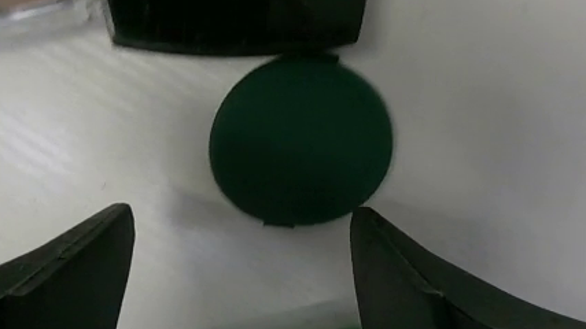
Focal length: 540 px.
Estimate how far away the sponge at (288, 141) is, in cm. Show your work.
True size: about 5.2 cm
Opposite edges: (208, 146), (393, 136)
Apparent size = sqrt((393 - 208)^2 + (146 - 136)^2) = 185 px
Depth = focal length * true size / apparent size = 540 * 5.2 / 185 = 15.2 cm
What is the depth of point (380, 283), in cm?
10.9
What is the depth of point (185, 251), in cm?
17.3
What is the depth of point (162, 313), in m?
0.180
